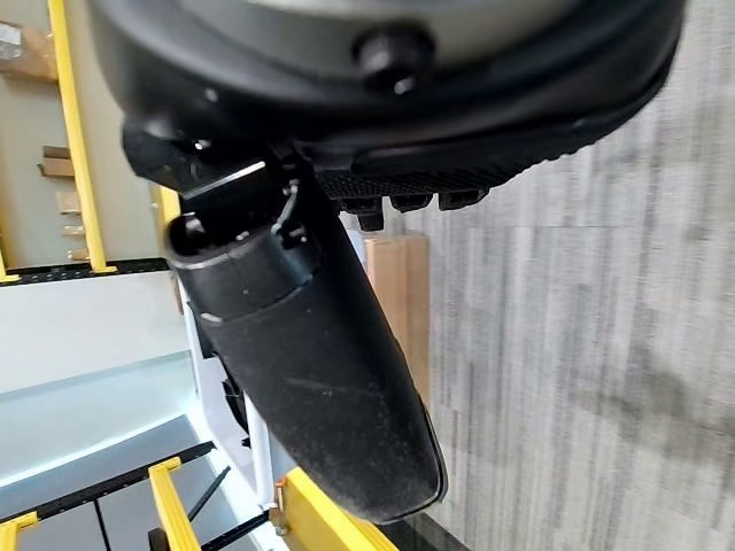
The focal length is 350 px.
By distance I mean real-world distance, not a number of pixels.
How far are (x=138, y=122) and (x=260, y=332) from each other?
38mm

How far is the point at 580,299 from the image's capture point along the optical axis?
0.588 meters

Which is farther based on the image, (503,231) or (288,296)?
(503,231)

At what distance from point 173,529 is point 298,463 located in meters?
1.164

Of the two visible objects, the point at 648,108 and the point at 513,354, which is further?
the point at 513,354

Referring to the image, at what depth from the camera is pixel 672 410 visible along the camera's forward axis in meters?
0.512

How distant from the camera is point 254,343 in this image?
0.206ft

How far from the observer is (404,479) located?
0.269 ft

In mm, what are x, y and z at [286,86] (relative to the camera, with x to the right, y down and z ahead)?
(-10, -26, 44)

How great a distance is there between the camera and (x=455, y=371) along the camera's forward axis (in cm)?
82.4

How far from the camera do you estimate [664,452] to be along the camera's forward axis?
0.526 metres

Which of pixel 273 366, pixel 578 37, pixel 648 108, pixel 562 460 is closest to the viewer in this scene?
pixel 578 37

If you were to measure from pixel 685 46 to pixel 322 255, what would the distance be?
63.7 cm

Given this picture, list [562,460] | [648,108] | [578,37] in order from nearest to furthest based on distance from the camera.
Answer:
[578,37], [648,108], [562,460]

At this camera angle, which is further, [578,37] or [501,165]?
[501,165]

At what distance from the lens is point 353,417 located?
0.237 feet

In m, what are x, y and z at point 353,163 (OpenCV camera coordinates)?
(-0.002, -0.022, 0.062)

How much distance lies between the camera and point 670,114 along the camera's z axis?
18.08 inches

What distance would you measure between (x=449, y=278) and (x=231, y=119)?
776 millimetres

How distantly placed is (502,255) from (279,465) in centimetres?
57.2

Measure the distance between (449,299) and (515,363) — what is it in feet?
0.642

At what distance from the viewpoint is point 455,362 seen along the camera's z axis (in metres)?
0.820

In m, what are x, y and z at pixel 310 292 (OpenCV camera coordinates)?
(-0.010, 0.001, 0.061)
